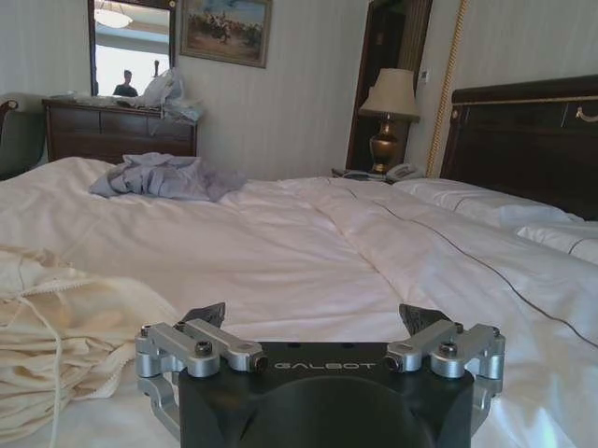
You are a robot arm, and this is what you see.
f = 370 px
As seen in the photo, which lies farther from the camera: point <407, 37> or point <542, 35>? point <407, 37>
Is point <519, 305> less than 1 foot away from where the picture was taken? No.
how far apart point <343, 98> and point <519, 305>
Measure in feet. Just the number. 11.4
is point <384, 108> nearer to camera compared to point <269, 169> Yes.
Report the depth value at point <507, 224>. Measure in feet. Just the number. 4.4
